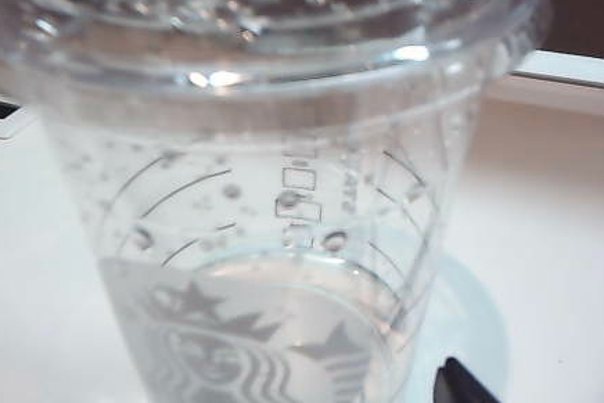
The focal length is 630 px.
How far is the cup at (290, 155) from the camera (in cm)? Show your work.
Real size ≈ 24.8 cm
Edges: (95, 255), (546, 25)
Size in the image = √((546 − 95)² + (255 − 25)²) = 506 px
Distance = focal length × real size ÷ size in the image = 630 × 24.8 ÷ 506 = 30.9 cm
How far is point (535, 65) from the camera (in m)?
0.369
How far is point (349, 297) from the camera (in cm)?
22.9
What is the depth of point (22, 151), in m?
0.317
